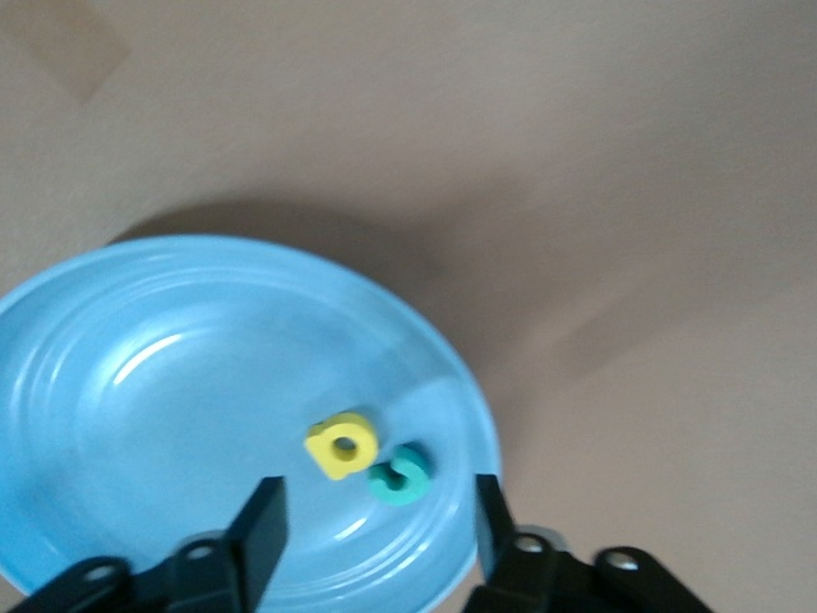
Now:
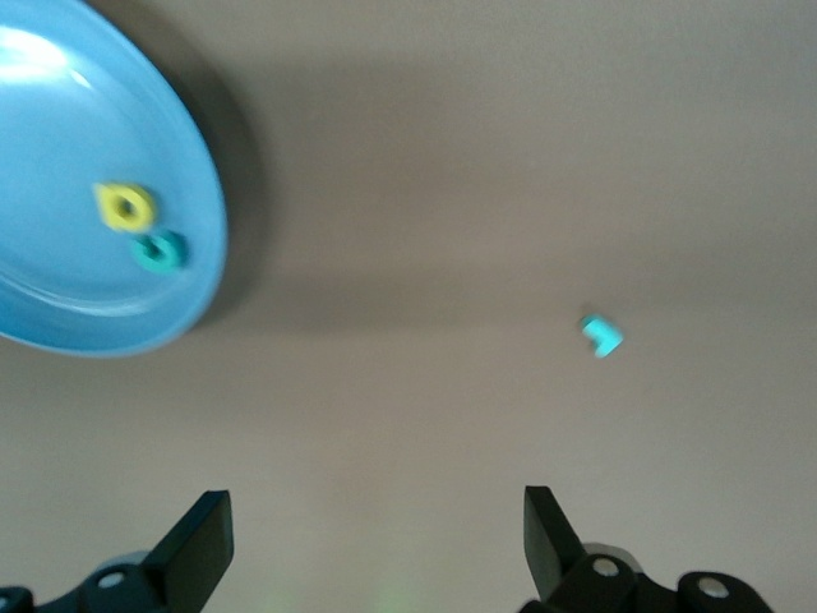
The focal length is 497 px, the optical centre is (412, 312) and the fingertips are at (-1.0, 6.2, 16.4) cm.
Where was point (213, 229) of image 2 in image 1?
[449, 413]
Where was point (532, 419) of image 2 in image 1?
out of view
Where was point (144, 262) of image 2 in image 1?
[391, 498]
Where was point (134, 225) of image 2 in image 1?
[362, 461]
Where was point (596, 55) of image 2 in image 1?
out of view
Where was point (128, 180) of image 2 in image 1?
[332, 414]
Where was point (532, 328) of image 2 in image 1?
out of view
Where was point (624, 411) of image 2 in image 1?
out of view
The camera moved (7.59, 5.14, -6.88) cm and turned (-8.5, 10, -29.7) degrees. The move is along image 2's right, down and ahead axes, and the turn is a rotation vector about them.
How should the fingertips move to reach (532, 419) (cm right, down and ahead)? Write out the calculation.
Same point in image 1: out of view, so can't triangulate
Estimated depth ~ 33.5 cm
Right of the camera = (x - centre x) * depth / focal length = (532 - 412) * 33.5 / 497 = 8.1 cm
Down from the camera = (y - centre y) * depth / focal length = (419 - 312) * 33.5 / 497 = 7.2 cm
Offset = (right, down, depth) - fingertips = (8.1, 7.2, 33.5) - (-1.0, 6.2, 16.4) = (9.1, 1.0, 17.1) cm
Between the fingers? no
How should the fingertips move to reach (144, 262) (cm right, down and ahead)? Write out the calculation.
Same point in image 1: (391, 498)
Lens distortion: small
Without the rotation = (391, 498) rotated by (8.5, -10, 29.7) degrees = (237, 370)
Parallax in y = 370 - 262 = 108 px
Pixels from centre = 370 - 312 = 58 px
Depth = (focal length * move down - pixels from centre * move ahead) / parallax = (497 * 5.14 - 58 * (-6.88)) / 108 = (2554.58 - (-399.04)) / 108 = 2953.62 / 108 = 27.3 cm
Right of the camera ~ -14.9 cm
Down from the camera ~ -2.8 cm
Offset = (right, down, depth) - fingertips = (-14.9, -2.8, 27.3) - (-1.0, 6.2, 16.4) = (-13.9, -9.0, 10.9) cm
Between the fingers? no
